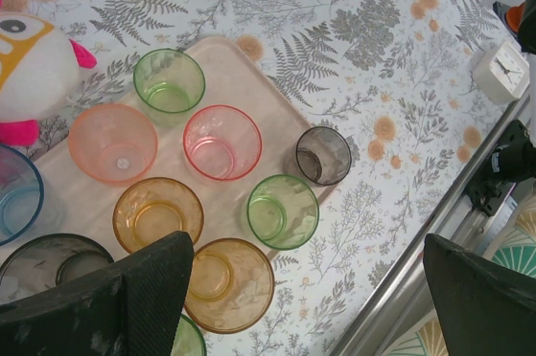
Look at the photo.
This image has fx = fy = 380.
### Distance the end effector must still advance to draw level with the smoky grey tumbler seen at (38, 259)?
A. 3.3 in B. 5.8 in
A.

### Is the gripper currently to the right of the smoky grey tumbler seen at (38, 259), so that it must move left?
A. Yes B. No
A.

